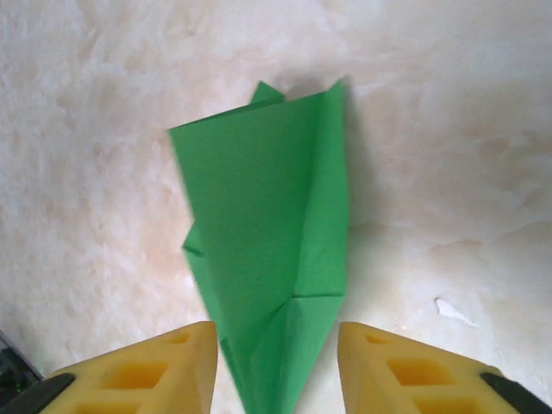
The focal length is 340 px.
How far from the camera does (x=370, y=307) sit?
0.523 ft

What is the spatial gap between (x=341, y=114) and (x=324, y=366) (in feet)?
0.41

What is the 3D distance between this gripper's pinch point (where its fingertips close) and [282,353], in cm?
9.5

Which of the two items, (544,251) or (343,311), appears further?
(343,311)

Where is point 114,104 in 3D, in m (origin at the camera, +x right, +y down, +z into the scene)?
(-0.137, -0.089, 0.284)

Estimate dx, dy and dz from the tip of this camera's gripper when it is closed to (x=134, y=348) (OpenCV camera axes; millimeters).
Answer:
(-32, -5, -19)

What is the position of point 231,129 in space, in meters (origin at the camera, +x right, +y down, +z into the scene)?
(-0.018, -0.033, 0.137)

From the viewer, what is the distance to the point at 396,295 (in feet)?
0.50

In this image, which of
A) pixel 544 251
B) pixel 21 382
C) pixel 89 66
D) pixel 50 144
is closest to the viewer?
pixel 544 251

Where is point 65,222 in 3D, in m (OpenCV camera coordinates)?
(-0.214, 0.012, 0.343)

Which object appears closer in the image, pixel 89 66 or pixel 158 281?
pixel 158 281

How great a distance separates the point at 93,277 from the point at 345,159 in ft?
0.87

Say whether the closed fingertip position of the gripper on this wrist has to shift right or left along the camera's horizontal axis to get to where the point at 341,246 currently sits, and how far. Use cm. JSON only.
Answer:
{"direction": "right", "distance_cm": 2.9}

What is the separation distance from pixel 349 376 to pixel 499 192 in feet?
0.31

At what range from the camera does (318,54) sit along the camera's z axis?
17.1 cm

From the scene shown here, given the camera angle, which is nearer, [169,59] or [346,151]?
[346,151]

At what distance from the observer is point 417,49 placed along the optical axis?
5.66 inches

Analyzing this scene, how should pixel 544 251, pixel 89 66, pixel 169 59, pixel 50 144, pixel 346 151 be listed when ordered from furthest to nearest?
pixel 50 144 > pixel 89 66 > pixel 169 59 > pixel 346 151 > pixel 544 251

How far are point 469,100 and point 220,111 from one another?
138 mm

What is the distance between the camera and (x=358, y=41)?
159 mm

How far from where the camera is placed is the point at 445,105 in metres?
0.14

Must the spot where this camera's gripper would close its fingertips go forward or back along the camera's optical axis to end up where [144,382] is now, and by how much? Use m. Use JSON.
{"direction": "back", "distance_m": 0.021}

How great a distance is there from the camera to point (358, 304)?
16.3cm

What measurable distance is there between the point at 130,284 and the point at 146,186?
0.270ft

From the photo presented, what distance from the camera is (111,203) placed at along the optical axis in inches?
11.42

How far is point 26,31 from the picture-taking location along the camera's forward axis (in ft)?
1.28

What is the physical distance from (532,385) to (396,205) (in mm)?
83
